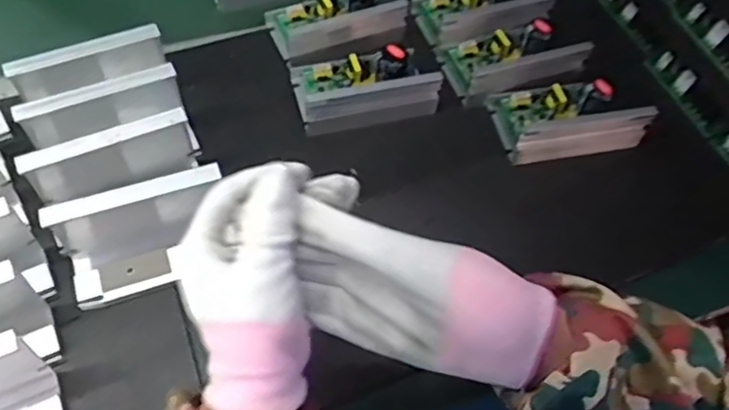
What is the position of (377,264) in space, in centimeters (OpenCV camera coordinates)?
(0.7, 3.1, 32.9)

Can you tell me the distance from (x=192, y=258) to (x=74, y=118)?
1.017ft

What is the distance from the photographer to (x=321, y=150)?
0.58m

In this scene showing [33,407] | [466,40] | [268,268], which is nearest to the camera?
[268,268]

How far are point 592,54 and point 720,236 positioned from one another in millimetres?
205

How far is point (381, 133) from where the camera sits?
24.48 inches

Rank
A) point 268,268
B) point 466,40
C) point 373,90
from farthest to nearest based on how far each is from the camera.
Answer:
point 466,40
point 373,90
point 268,268

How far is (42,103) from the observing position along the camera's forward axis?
20.21 inches

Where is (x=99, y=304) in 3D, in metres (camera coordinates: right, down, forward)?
(-0.205, 0.077, 0.485)

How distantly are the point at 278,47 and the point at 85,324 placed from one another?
13.00 inches

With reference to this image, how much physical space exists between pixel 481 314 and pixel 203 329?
144 millimetres

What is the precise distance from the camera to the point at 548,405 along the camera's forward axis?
0.35 metres

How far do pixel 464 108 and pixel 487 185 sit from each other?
0.259 ft

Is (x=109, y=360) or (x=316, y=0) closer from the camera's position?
(x=109, y=360)

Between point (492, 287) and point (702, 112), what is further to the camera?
point (702, 112)

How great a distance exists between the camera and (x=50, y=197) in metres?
0.53

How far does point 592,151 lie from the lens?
60.3 centimetres

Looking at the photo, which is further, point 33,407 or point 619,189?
point 619,189

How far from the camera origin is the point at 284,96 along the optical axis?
2.015 feet

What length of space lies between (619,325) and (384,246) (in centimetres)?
14.2

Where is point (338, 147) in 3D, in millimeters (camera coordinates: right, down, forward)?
(-24, -53, 577)

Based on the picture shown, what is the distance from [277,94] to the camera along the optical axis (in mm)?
608

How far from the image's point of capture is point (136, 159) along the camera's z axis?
55.3 centimetres
